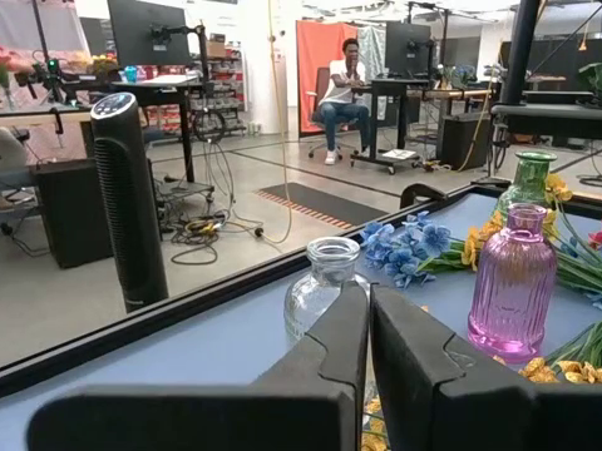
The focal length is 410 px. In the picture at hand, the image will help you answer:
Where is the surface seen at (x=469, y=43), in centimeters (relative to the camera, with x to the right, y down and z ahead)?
(201.8, -218.2, 470.9)

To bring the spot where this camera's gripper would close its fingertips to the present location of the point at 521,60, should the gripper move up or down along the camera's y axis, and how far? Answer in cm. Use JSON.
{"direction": "up", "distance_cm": 45.5}

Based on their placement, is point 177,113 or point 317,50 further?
point 317,50

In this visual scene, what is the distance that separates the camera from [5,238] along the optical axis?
289.4 centimetres

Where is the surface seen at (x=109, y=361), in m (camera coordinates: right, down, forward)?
(-0.162, 0.116, 0.354)

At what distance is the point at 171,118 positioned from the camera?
3861 millimetres

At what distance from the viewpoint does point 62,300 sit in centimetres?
212.7

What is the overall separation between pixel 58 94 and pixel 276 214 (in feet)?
5.463

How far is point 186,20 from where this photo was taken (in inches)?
127.35

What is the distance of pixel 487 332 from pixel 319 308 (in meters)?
0.180

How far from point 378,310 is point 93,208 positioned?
264.1 cm

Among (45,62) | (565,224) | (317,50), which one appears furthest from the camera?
(317,50)

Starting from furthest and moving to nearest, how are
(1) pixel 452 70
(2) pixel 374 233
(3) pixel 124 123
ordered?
(1) pixel 452 70 → (3) pixel 124 123 → (2) pixel 374 233

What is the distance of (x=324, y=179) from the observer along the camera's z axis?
4.221 meters

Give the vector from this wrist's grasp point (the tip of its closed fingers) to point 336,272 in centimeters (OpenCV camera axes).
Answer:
(0.4, 0.9, 14.2)

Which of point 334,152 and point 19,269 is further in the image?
point 334,152

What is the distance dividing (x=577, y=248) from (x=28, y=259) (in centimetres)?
289.2

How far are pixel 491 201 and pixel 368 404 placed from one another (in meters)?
0.587

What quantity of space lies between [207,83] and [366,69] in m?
2.277

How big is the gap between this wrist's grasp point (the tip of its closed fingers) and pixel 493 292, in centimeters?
26.4

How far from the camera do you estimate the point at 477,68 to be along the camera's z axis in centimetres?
475.7

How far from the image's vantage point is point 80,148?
2.611 meters

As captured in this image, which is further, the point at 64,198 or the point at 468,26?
the point at 468,26

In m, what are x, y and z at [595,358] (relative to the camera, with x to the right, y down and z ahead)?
(0.245, 0.111, 0.316)

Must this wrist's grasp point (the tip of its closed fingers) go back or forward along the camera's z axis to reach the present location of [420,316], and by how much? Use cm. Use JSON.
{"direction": "back", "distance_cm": 2.7}

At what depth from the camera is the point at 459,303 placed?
1.362ft

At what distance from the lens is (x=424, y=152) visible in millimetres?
4939
